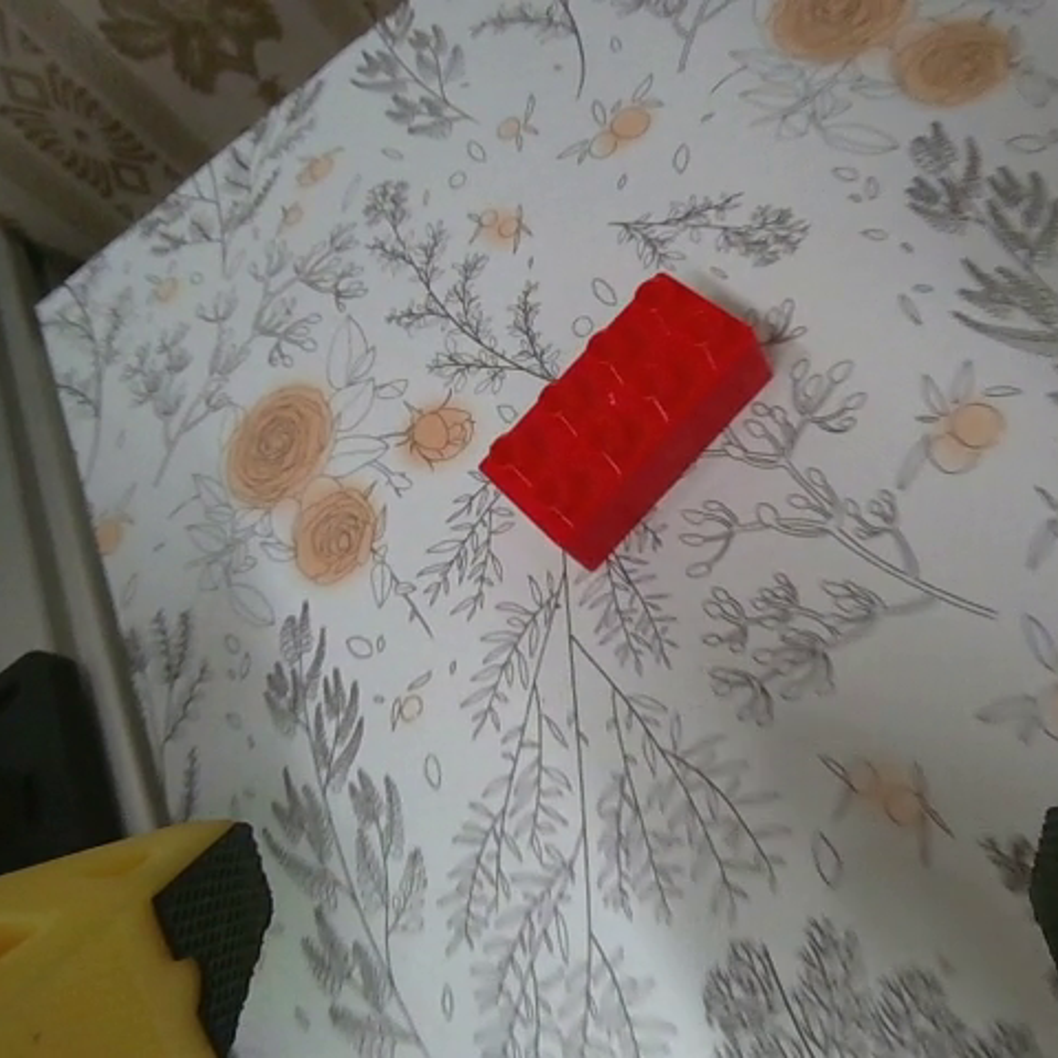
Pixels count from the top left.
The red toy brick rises 2.2 centimeters from the tabletop.
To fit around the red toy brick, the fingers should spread 3.5 centimeters.
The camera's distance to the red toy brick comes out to 18.9 centimeters.
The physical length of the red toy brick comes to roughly 6.2 centimeters.
